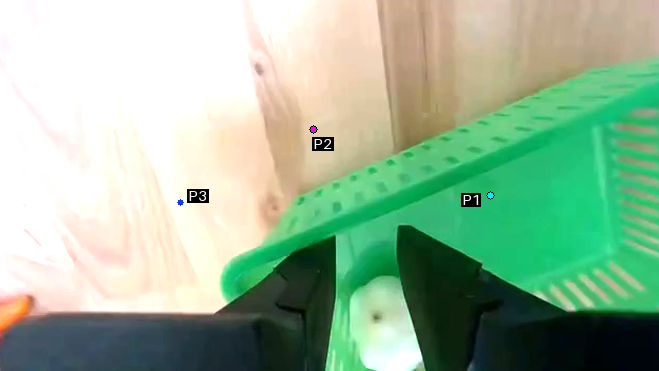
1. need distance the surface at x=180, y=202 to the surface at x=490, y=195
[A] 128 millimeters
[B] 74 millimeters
[A]
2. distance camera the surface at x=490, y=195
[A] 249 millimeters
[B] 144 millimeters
[B]
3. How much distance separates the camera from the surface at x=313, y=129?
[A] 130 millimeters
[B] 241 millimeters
[A]
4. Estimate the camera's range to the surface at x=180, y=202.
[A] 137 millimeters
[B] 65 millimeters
[A]
